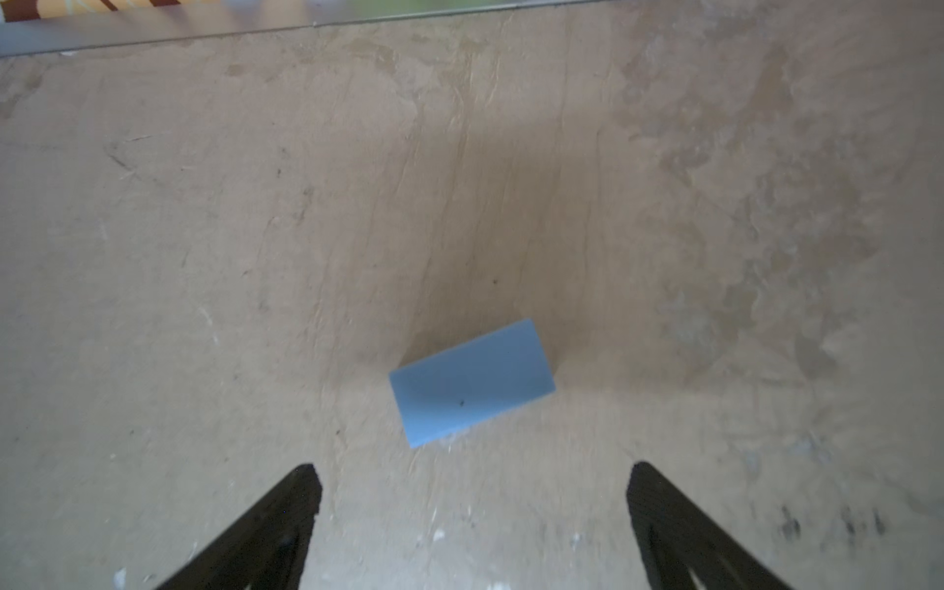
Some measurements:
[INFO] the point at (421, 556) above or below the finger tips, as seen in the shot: below
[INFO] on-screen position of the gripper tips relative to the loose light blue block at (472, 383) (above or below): below
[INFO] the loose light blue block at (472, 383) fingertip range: 1.5 inches
